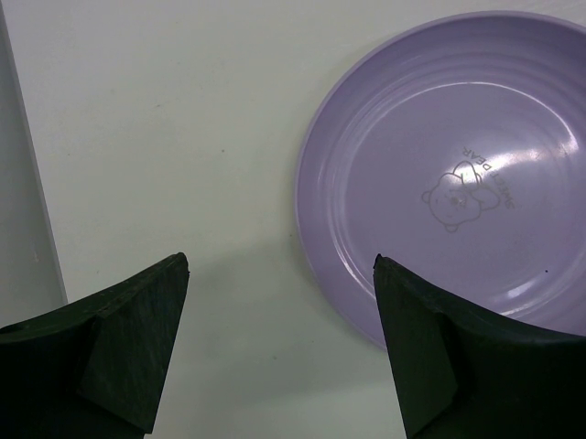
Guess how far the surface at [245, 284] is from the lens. ~255 mm
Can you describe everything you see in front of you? A round, shiny purple plate with a faint bear drawing and some lettering sits on a plain whitish surface, partly cut off at the right edge. My two black gripper fingers reach in from the bottom of the view. A grey area borders the surface along the left side.
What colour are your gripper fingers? Black
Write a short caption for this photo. Purple bear plate on a white surface
